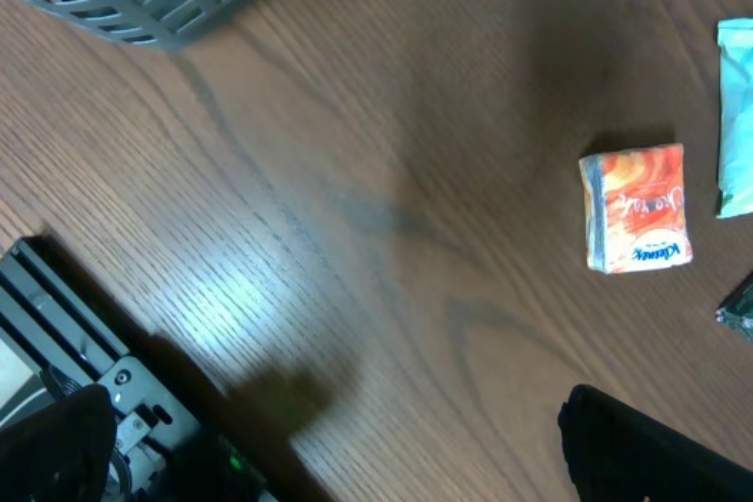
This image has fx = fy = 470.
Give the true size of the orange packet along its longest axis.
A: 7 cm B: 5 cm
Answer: A: 7 cm
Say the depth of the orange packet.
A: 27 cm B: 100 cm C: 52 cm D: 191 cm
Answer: A: 27 cm
